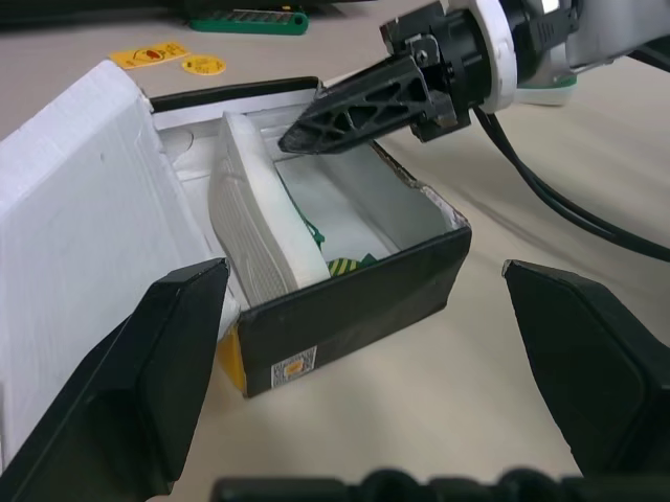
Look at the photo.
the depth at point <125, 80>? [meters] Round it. About 0.24 m from the camera.
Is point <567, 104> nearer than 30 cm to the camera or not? No
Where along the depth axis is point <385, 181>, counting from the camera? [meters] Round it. Its depth is about 0.26 m.
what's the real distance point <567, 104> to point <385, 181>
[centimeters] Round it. About 35 cm, straight-line.
